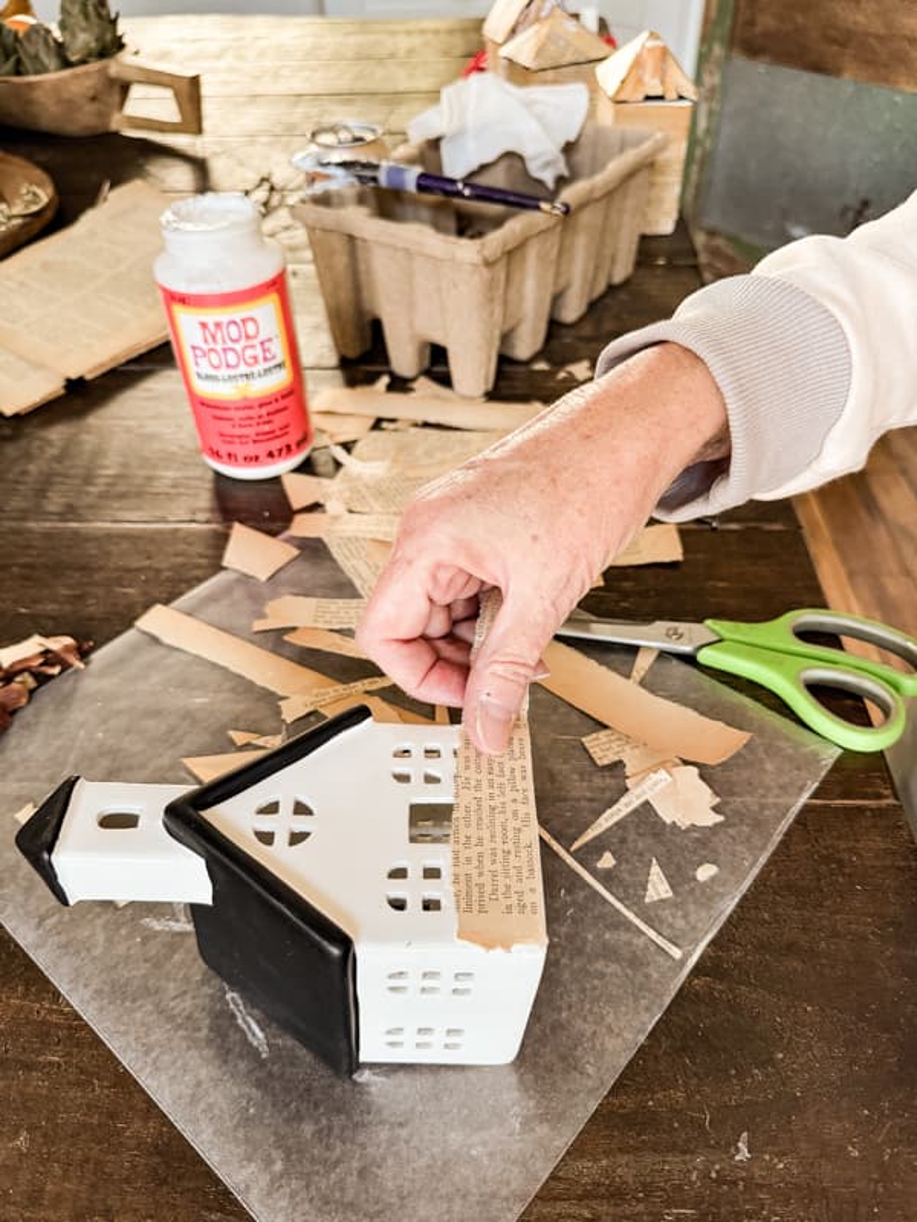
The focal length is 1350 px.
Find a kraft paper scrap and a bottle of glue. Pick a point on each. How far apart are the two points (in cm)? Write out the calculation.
Kraft paper scrap: at (497, 836), depth ≈ 50.6 cm
Bottle of glue: at (234, 336), depth ≈ 71.2 cm
Gap across the image ≈ 26.4 cm
Depth gap = 71.2 - 50.6 = 20.6 cm
Distance = √(gap across the image² + depth gap²) = √(26.4² + 20.6²) = 33.5 cm
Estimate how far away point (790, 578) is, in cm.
72.0
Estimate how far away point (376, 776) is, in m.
0.521
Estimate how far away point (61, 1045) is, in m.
0.528
